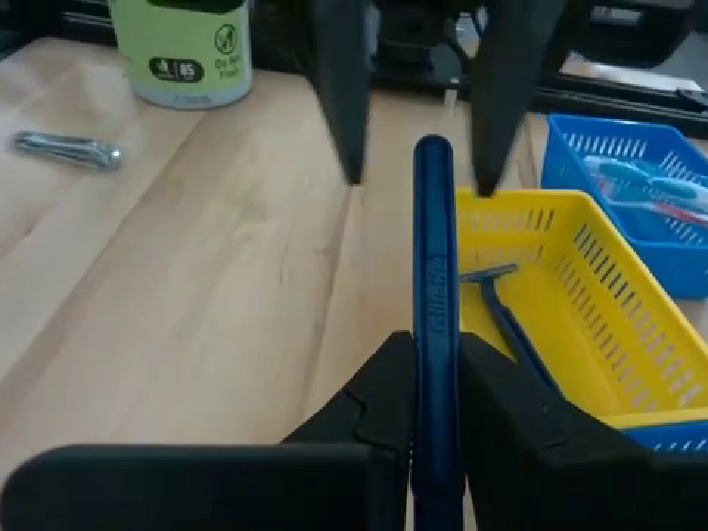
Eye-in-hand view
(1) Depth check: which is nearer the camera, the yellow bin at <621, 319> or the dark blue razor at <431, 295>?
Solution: The dark blue razor.
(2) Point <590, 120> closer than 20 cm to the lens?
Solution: No.
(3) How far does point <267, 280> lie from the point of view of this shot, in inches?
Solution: Approx. 11.2 in.
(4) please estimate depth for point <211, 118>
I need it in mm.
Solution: Approx. 412 mm.
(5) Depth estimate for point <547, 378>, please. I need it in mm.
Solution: Approx. 238 mm.
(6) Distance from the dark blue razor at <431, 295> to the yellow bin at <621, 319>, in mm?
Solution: Approx. 187 mm.
